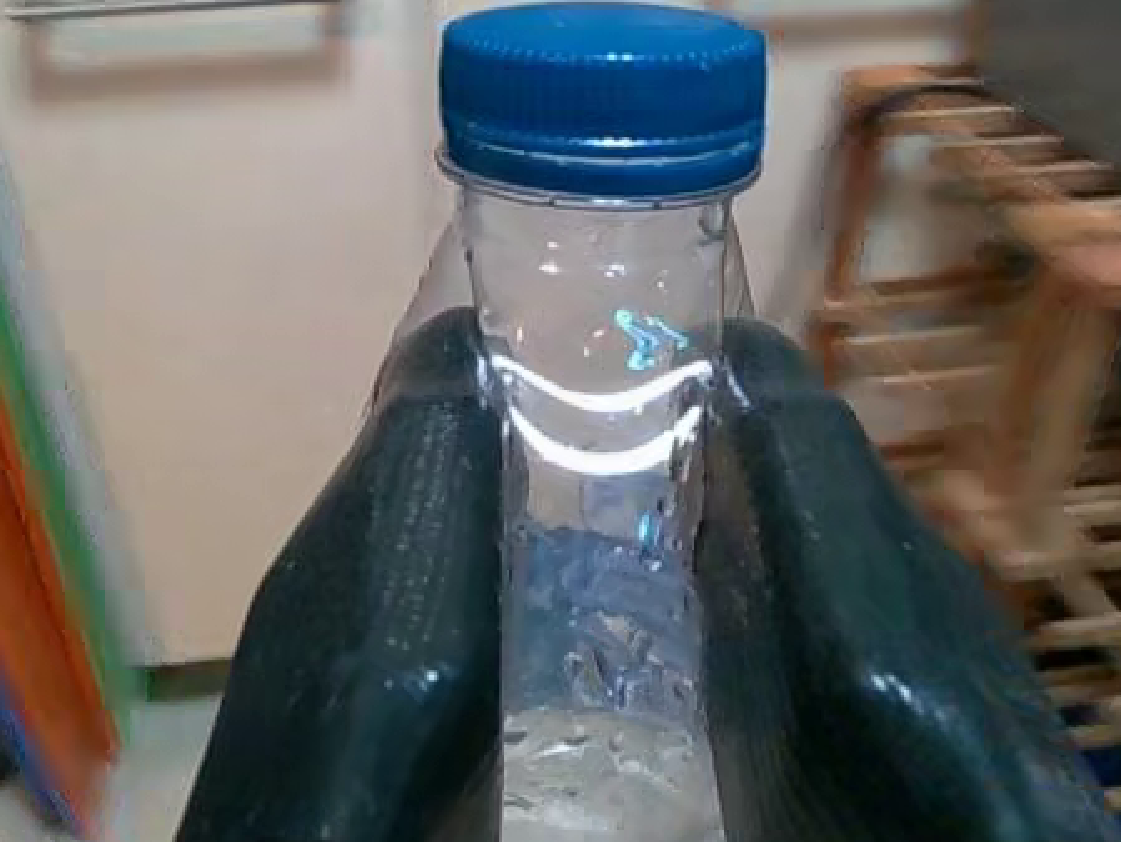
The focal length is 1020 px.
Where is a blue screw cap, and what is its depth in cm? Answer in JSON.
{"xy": [605, 91], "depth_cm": 7.5}
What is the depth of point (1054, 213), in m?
0.521
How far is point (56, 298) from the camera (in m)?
0.702
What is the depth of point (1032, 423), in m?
0.538
